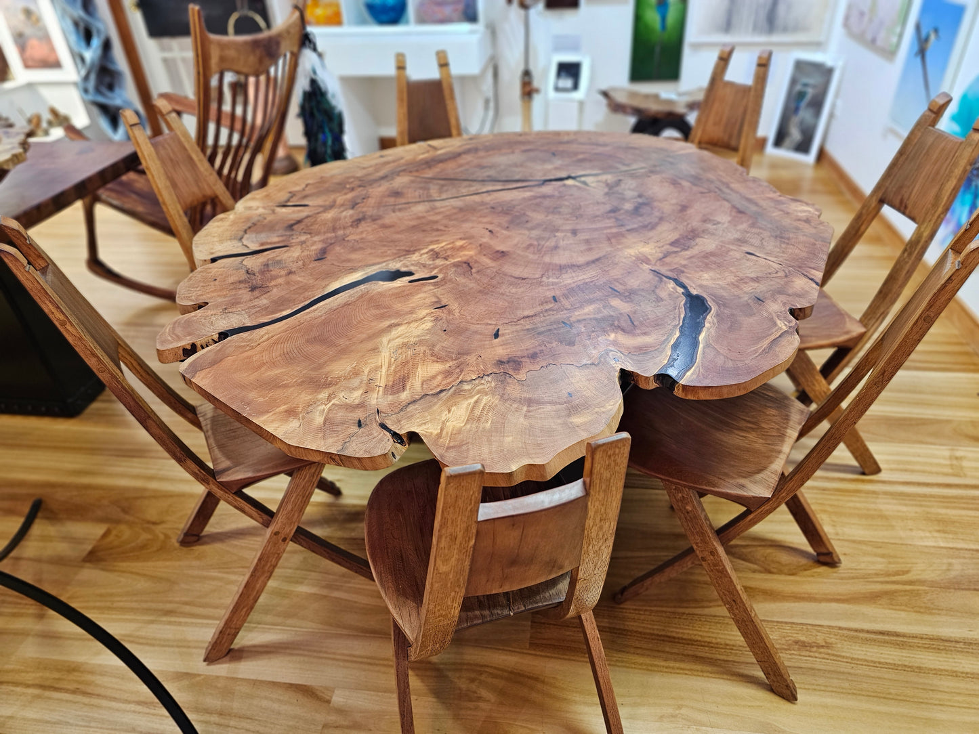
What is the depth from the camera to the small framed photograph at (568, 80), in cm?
363.9
